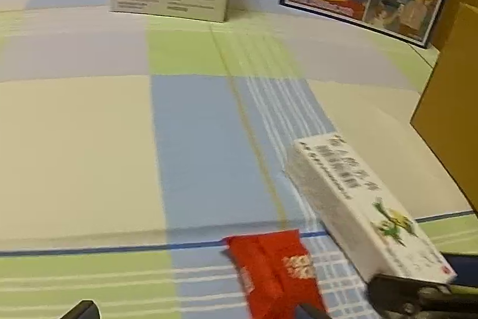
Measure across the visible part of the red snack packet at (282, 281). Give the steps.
Physical size ≈ 3.6 cm
Opposite edges: (245, 291), (314, 274)
Apparent size = √((314 − 245)² + (291 − 274)²) = 71 px
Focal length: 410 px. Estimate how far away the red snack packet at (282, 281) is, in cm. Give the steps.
Distance = focal length × physical size ÷ apparent size = 410 × 3.6 ÷ 71 = 20.8 cm
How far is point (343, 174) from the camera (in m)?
0.220
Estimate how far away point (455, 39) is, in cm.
26.5
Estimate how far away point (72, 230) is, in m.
0.216
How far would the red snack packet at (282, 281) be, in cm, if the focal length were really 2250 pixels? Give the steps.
Distance = focal length × physical size ÷ apparent size = 2250 × 3.6 ÷ 71 = 114.1 cm
